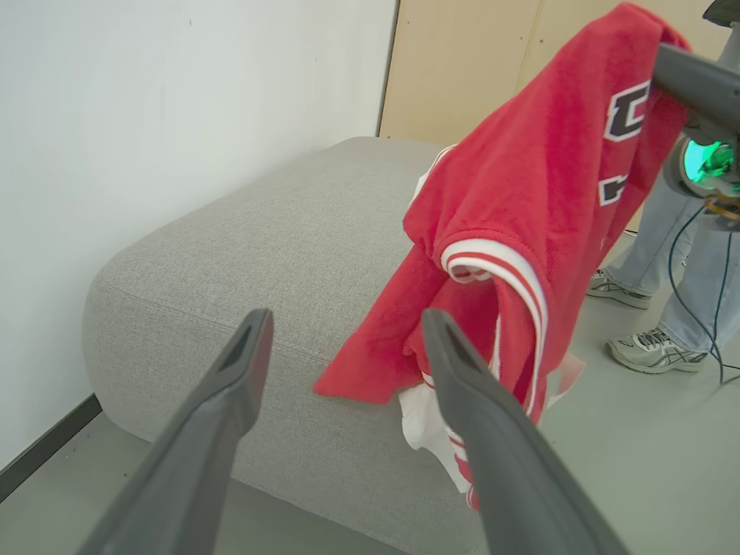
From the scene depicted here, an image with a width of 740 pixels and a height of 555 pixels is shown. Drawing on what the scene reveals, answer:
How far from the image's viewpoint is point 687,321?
2.872ft

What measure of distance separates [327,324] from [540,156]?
0.841 feet

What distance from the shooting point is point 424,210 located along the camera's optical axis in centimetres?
25.0

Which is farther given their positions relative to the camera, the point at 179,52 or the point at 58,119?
the point at 179,52

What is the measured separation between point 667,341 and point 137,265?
1.084 metres

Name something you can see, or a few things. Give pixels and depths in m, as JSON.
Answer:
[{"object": "garment", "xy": [540, 193], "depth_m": 0.173}, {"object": "seat", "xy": [263, 232], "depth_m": 0.480}]

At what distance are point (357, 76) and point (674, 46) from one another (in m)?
1.138

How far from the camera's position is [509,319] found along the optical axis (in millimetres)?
171

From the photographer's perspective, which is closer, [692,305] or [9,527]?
[9,527]

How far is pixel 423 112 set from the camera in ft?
4.923

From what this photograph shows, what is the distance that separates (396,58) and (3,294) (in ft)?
4.700

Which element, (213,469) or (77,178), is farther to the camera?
(77,178)

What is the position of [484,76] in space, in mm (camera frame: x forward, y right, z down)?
(1402, 433, -761)

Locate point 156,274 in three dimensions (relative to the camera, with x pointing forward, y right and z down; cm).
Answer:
(40.3, -23.5, -0.4)

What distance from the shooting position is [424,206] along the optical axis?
0.819ft

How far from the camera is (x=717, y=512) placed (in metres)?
0.621

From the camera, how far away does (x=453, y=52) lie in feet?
4.513

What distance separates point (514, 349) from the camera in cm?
17.6
